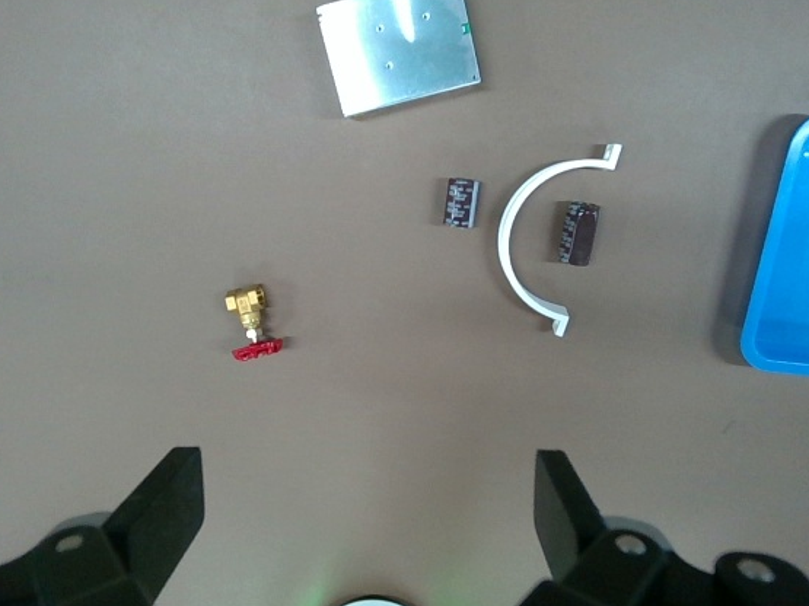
jaw tip to the white bracket at pixel (556,312) distance: 17 in
